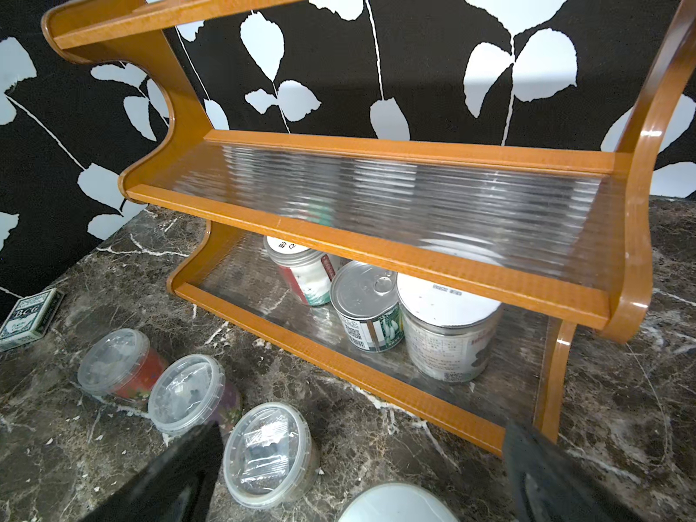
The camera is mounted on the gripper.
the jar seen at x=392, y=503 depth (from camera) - 16.1 centimetres
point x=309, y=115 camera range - 60.4 centimetres
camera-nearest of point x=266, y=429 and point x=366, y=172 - Point x=266, y=429
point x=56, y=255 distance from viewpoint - 61.9 centimetres
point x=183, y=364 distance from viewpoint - 30.1 centimetres
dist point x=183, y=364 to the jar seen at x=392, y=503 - 23.9 centimetres
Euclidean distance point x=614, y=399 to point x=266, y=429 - 30.4 centimetres
